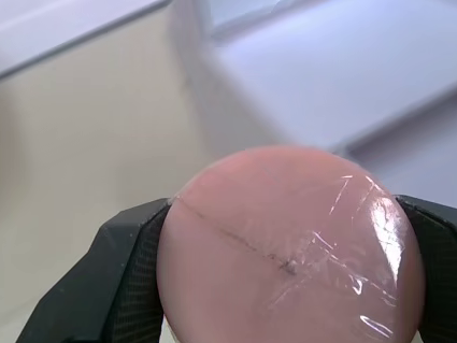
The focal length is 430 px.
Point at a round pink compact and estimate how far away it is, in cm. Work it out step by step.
Position in the image: (291, 277)
Edge pixels: (164, 306), (418, 250)
Size in the image = √((418 - 164)² + (306 - 250)²) = 260 px
True size ≈ 4.9 cm
Depth = focal length · true size / size in the image = 430 · 4.9 / 260 = 8.1 cm
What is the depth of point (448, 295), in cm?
7.2
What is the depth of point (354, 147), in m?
0.205
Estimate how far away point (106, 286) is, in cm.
6.3
